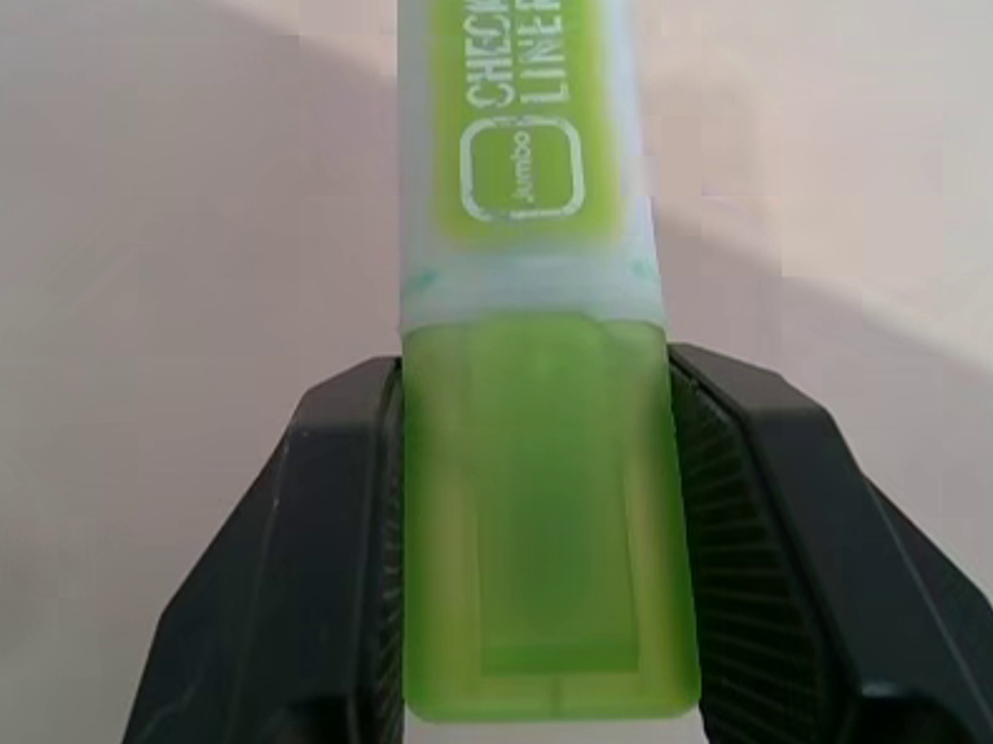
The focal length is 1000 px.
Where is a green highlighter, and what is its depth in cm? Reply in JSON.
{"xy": [546, 561], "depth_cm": 8.1}
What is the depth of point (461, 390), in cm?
8.7
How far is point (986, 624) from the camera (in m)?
0.062
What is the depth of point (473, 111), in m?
0.096
